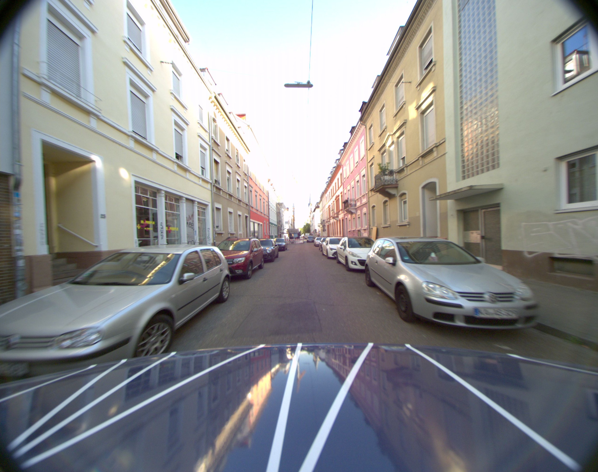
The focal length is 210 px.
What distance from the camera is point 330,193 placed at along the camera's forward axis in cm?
4313

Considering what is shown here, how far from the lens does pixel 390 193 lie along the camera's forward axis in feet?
43.0

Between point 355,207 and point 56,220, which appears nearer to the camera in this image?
point 56,220

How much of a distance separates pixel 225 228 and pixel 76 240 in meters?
10.2

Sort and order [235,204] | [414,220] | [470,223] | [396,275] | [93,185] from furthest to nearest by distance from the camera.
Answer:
[235,204] > [414,220] > [470,223] > [93,185] > [396,275]

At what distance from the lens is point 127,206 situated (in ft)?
23.6

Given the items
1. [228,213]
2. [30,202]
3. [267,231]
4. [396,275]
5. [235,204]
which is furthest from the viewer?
[267,231]

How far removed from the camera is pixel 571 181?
481 centimetres

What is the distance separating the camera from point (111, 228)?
6604mm

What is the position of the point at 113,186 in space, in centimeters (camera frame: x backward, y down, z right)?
(-670, -166, -596)

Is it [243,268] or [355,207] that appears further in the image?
[355,207]

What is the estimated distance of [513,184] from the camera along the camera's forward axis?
588 cm

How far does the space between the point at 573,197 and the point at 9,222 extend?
12.2 meters

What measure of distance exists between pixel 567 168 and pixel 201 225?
15281 millimetres

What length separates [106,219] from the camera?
6.41m

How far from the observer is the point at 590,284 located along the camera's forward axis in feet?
14.6

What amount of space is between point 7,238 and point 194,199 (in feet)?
25.5

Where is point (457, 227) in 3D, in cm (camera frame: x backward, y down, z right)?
(-808, -41, 606)

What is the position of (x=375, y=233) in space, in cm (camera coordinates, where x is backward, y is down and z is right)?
(-1654, -37, 597)

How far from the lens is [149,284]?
3.40 metres

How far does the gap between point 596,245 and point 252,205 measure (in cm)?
2444

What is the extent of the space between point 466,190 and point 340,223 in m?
26.4

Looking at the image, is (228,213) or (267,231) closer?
(228,213)
